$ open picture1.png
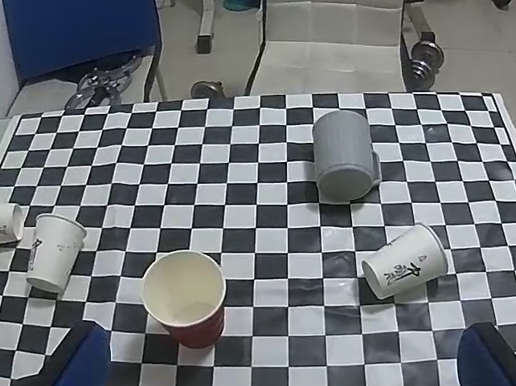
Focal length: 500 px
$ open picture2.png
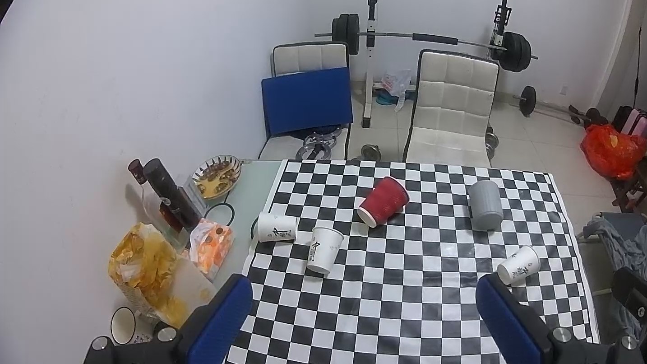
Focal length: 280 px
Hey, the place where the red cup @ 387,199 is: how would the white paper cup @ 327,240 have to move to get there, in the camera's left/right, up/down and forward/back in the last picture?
5.4 in right, 3.5 in up, 2.6 in forward
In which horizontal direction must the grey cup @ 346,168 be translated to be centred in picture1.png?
left
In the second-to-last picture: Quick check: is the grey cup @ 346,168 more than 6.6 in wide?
no
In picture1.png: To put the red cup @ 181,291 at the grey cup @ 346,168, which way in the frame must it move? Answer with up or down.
up
